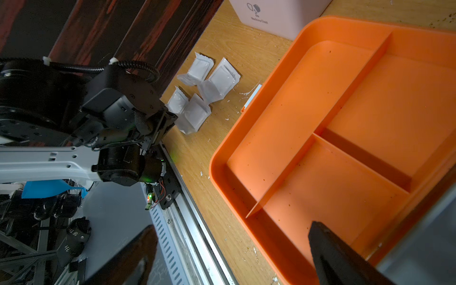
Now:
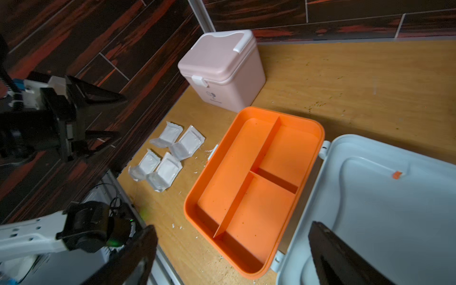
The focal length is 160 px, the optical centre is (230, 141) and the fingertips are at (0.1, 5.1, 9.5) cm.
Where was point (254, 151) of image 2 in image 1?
[325, 100]
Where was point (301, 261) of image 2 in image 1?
out of view
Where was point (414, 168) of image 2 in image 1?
out of view
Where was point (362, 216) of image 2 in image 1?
out of view
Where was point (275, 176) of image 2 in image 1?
[359, 149]
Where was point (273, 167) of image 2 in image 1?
[356, 132]
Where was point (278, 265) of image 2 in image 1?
out of view
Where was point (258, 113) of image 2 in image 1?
[342, 29]
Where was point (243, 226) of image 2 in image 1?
[289, 209]
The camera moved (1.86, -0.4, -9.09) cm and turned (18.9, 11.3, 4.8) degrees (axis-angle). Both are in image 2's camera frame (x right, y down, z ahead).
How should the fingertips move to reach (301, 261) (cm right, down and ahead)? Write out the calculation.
Match in image 1: out of view, so can't triangulate
Estimated depth ≈ 18.8 cm
Right of the camera ≈ 8.3 cm
Down from the camera ≈ 13.3 cm
Offset = (right, down, depth) - fingertips = (8.3, 13.3, 18.8) - (0.1, 5.1, 9.5) = (8.2, 8.2, 9.3) cm
Would the fingertips close on that exact spot? no
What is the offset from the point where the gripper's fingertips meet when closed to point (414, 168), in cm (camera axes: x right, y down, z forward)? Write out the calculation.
Match in image 1: out of view, so can't triangulate
Estimated depth ≈ 19.5 cm
Right of the camera ≈ 22.5 cm
Down from the camera ≈ 3.1 cm
Offset = (right, down, depth) - fingertips = (22.5, 3.1, 19.5) - (0.1, 5.1, 9.5) = (22.4, -2.0, 10.0) cm
Would the fingertips close on that exact spot? no
